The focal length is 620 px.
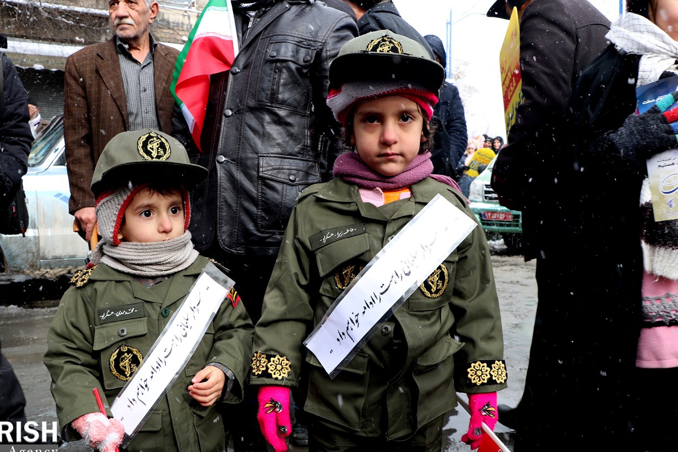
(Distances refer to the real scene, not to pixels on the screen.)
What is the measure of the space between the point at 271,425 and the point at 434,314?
603 millimetres

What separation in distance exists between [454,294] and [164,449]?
3.41 feet

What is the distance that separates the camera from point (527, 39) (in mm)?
2561

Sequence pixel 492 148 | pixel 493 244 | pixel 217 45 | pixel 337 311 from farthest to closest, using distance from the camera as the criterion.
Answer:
pixel 492 148 → pixel 493 244 → pixel 217 45 → pixel 337 311

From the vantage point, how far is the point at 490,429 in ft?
6.12

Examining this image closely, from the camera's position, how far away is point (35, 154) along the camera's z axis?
6530 mm

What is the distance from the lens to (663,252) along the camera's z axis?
195 centimetres

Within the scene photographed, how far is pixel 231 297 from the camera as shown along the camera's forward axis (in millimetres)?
2137

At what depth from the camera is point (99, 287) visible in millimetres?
1984

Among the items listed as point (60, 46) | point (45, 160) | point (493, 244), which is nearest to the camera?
point (45, 160)

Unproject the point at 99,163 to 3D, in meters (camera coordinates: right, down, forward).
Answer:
(-0.82, -0.21, 2.11)

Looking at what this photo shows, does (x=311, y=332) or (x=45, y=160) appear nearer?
(x=311, y=332)

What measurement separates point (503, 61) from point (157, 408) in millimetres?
2121

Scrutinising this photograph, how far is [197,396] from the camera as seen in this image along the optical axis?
189 cm

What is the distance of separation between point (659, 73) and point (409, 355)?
1.16 meters

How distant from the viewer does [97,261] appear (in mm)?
2111

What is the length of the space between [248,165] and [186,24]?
1510cm

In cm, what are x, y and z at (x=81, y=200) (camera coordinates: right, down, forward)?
(-127, -12, 303)

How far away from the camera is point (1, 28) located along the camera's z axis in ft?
44.6

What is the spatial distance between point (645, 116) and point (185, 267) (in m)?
1.54

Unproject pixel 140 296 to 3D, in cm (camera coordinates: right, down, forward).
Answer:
(-64, 23, 199)

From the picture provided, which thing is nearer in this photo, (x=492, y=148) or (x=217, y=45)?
(x=217, y=45)

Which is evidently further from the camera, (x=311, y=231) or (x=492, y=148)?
(x=492, y=148)
